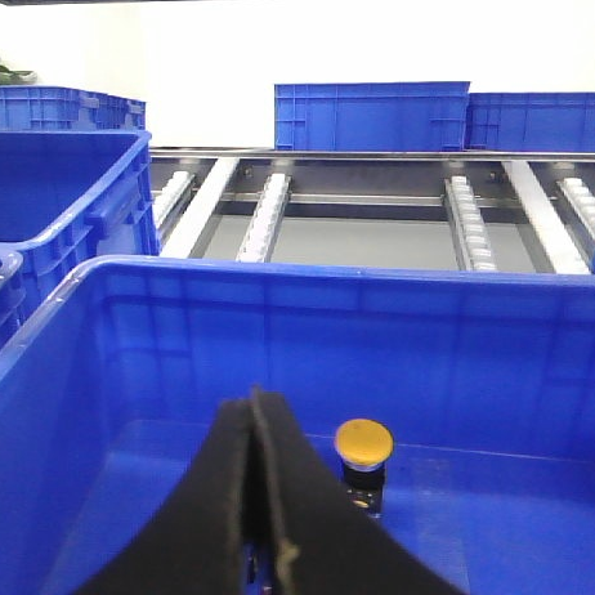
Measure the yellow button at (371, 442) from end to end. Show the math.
Actual size ≈ 3.8 cm
Opposite edges: (335, 442), (393, 442)
Apparent size = 393 - 335 = 58 px
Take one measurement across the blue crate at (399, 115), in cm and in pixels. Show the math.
Actual size ≈ 42.4 cm
Opposite edges: (276, 116), (465, 116)
Apparent size = 465 - 276 = 189 px
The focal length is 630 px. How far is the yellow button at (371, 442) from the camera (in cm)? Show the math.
Depth = focal length · actual size / apparent size = 630 · 3.8 / 58 = 41.3 cm
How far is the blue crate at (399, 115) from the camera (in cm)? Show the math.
Depth = focal length · actual size / apparent size = 630 · 42.4 / 189 = 141.3 cm
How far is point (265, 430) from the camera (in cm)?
9.7
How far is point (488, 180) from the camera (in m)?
1.085
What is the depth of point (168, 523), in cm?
7.5
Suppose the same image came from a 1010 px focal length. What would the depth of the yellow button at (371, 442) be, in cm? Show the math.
Depth = focal length · actual size / apparent size = 1010 · 3.8 / 58 = 66.2 cm
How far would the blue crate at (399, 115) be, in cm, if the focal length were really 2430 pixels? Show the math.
Depth = focal length · actual size / apparent size = 2430 · 42.4 / 189 = 545.1 cm
